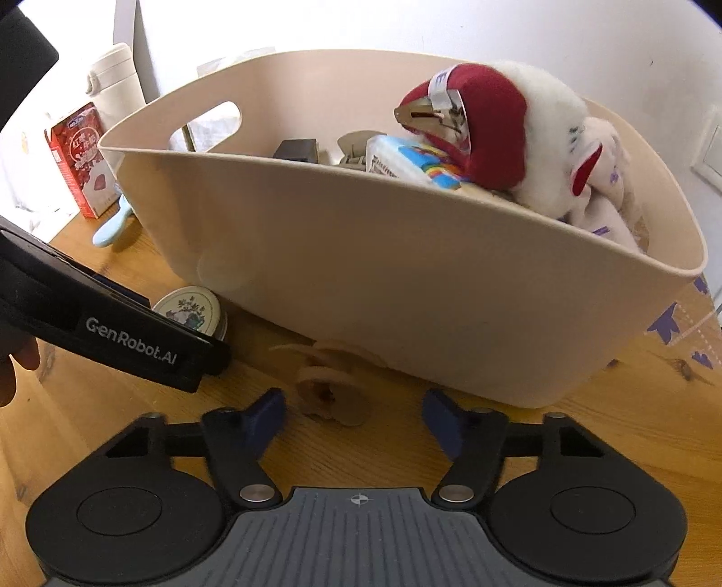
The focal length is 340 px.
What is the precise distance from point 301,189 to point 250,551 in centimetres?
8.2

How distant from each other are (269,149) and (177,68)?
1.082 ft

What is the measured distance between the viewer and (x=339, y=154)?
0.927 ft

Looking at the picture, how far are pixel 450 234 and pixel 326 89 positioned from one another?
239 mm

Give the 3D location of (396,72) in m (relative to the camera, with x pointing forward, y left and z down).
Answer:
(0.209, -0.027, -0.188)

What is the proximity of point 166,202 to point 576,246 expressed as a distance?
0.148 m

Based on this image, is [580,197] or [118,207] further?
[118,207]

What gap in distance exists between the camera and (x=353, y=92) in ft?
0.764

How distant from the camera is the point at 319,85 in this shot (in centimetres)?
23.6

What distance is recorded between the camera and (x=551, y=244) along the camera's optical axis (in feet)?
0.223

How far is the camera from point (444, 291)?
0.098m

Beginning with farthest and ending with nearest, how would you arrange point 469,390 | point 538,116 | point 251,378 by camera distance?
point 251,378, point 469,390, point 538,116

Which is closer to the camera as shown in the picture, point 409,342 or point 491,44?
point 409,342

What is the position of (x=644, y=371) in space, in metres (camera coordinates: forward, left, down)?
(0.167, -0.192, 0.038)

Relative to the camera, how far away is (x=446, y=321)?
11.1cm

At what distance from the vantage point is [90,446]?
0.470 feet

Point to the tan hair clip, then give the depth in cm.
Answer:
(327, 391), 14.7 cm

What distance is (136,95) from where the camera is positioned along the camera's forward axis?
0.246 m
